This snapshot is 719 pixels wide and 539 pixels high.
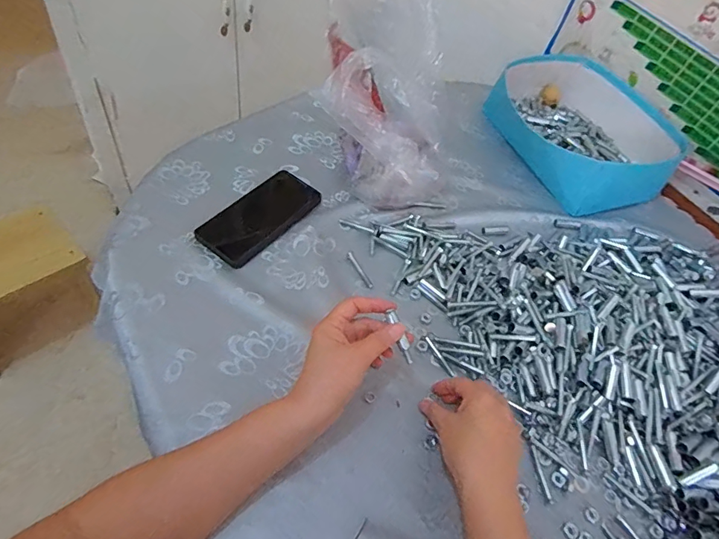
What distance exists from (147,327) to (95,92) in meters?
0.96

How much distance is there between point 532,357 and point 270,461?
307mm

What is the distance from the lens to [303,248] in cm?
57.0

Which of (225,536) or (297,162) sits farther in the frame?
(297,162)

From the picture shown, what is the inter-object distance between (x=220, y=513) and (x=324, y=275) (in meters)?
0.28

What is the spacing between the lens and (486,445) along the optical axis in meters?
0.38

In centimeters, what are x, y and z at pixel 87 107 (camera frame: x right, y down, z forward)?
(-72.0, -42.8, 118.8)

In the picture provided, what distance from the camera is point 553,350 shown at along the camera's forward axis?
1.664ft

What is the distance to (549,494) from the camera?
1.443 feet

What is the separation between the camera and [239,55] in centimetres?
124.5

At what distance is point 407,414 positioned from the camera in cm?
46.7

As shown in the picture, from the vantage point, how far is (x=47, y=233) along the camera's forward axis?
1.05 meters

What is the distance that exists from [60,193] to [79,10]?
70.7 cm

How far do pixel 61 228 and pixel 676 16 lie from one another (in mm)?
1296

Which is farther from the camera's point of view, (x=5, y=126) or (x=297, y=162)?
(x=5, y=126)

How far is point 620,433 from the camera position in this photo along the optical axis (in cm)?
47.6

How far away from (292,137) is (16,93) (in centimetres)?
126.8

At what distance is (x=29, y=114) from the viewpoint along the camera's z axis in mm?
1486

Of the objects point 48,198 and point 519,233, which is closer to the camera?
point 519,233

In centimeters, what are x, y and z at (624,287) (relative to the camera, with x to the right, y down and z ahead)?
(33.5, 2.3, 56.8)

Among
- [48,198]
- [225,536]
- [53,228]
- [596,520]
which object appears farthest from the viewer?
[48,198]

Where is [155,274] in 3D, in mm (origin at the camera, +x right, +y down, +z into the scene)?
(-234, 6, 516)

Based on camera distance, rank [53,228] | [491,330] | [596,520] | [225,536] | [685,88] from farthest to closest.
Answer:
[53,228]
[685,88]
[491,330]
[596,520]
[225,536]
